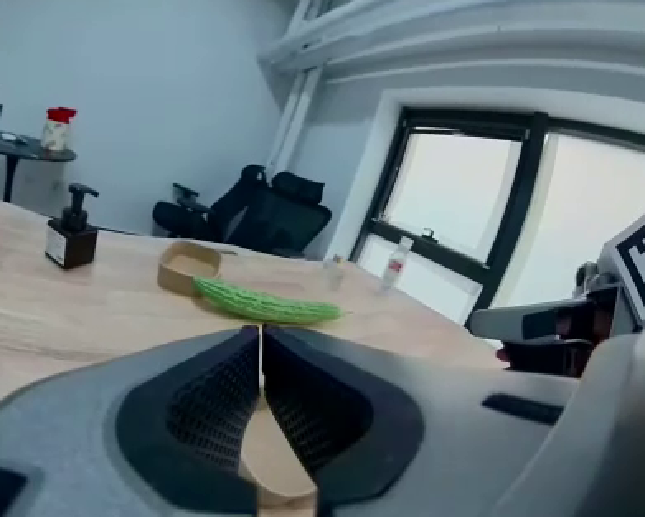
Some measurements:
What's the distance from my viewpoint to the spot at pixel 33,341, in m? 0.160 meters.
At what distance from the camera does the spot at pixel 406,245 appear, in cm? 87.9 centimeters.
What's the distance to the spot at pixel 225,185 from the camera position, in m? 2.027 meters.
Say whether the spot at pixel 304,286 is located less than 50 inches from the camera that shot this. Yes.
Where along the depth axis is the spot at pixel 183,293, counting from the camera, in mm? 398 millimeters.
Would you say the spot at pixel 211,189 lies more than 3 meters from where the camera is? No.
